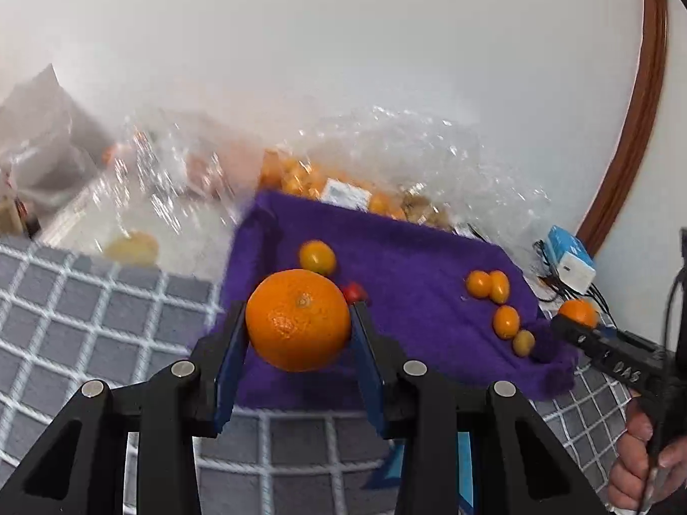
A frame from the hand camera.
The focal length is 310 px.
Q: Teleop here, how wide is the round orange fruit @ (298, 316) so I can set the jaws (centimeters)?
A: Roughly 3.6 centimeters
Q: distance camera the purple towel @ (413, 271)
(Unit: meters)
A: Roughly 0.323 meters
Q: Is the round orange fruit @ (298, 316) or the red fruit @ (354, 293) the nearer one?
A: The round orange fruit
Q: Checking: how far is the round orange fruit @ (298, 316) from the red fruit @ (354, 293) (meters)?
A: Roughly 0.157 meters
